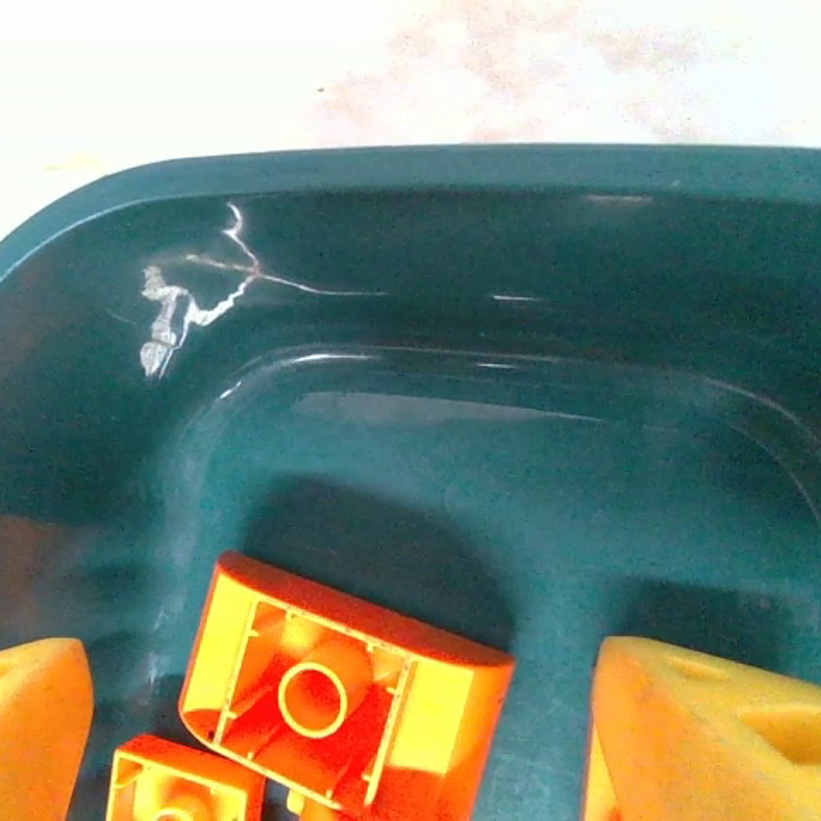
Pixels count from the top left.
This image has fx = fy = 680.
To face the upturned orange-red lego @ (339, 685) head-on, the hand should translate 0 centimetres left and 2 centimetres down.
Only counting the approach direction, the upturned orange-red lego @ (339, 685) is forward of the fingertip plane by 2 centimetres.
